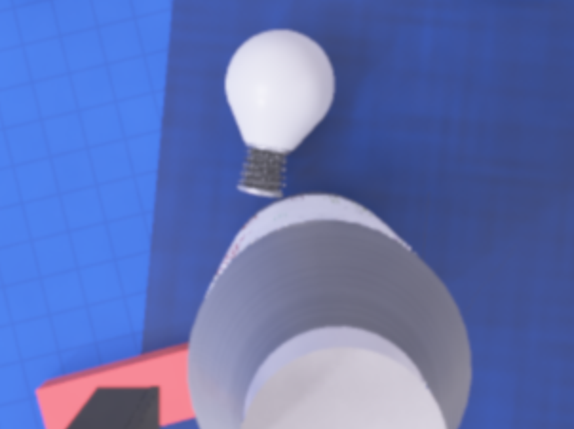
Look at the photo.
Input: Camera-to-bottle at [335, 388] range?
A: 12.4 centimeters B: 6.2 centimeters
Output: A
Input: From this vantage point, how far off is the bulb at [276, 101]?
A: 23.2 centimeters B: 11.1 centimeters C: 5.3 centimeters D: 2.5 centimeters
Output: A
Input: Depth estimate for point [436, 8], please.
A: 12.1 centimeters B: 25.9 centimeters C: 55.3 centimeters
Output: B
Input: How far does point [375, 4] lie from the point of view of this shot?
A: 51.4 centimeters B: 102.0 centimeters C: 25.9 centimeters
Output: C
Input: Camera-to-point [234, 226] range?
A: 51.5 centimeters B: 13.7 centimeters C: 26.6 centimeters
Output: C
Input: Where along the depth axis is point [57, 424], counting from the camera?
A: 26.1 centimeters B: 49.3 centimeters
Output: A
